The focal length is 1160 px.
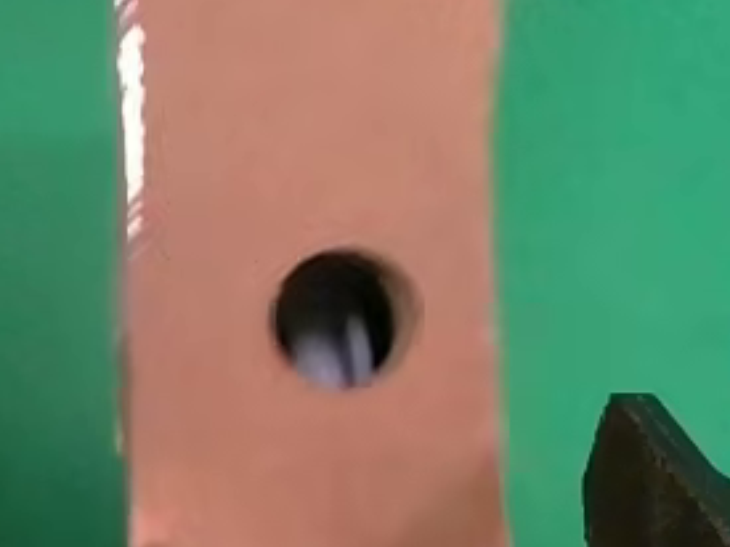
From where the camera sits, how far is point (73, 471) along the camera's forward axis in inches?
14.88

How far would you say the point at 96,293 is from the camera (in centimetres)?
38.8

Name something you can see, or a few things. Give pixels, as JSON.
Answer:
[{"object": "box", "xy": [311, 107]}]

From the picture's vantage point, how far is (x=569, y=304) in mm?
416

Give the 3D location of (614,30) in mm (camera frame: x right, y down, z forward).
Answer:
(84, -84, 431)

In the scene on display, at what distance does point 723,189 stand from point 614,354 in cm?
6.8

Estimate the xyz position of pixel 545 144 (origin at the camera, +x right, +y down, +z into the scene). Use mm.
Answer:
(60, -44, 423)

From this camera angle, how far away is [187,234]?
0.17 meters

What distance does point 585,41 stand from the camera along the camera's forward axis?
1.409 feet

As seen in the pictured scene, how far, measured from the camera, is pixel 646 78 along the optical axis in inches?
16.90

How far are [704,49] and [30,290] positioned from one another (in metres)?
0.25

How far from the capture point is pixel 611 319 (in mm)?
416

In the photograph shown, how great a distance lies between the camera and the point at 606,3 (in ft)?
1.42
